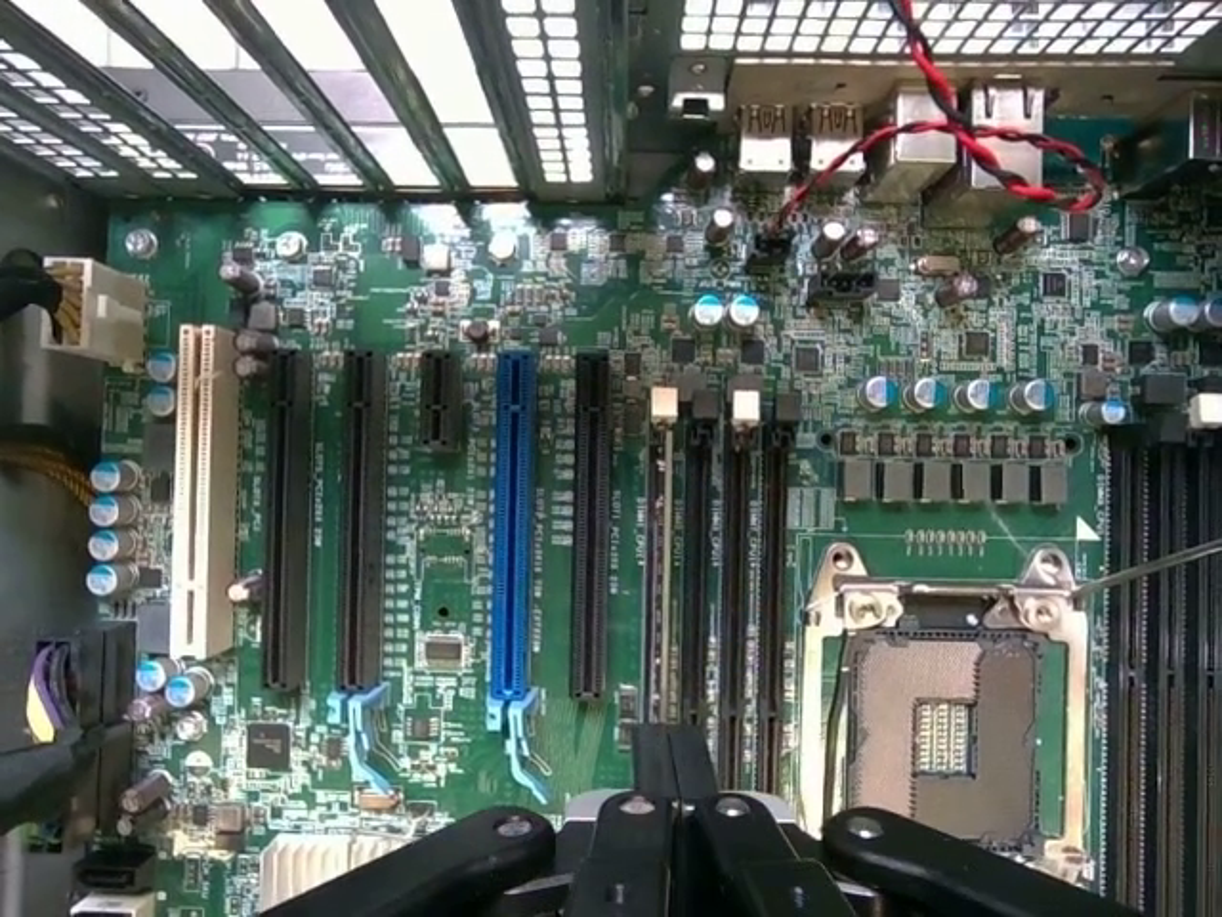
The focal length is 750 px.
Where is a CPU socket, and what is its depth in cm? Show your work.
Location: (946, 717)
Endpoints: (802, 708), (1085, 713)
Span in pixels = √((1085 − 802)² + (713 − 708)²) = 283 px
Actual span ≈ 7.6 cm
Distance from the camera = focal length × actual span ÷ span in pixels = 750 × 7.6 ÷ 283 = 20.1 cm
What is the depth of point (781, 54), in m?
0.168
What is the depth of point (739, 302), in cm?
19.6
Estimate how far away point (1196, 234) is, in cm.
20.3
